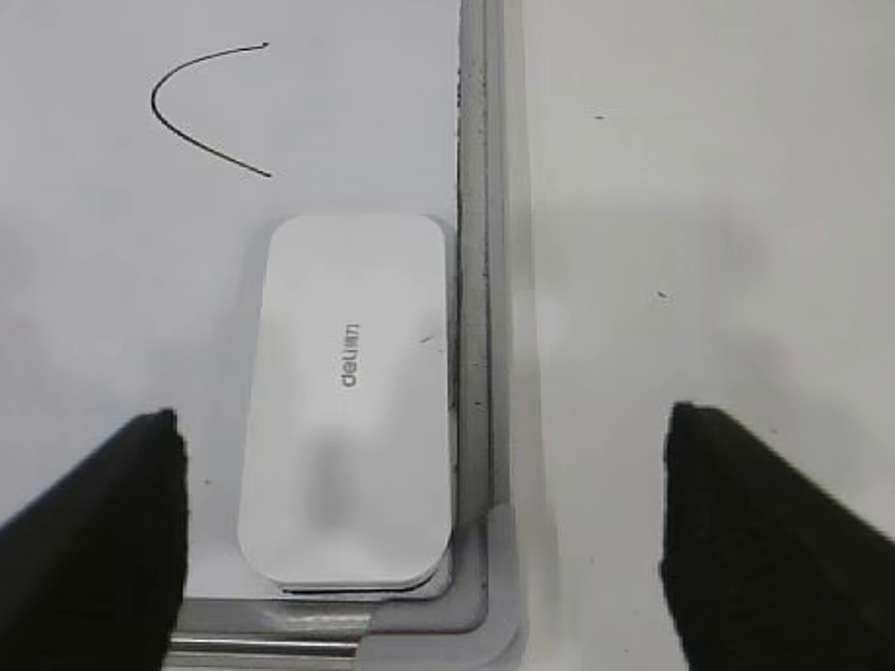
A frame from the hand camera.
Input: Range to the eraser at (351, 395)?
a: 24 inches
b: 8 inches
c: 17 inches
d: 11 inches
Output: d
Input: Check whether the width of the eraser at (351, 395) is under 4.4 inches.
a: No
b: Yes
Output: b
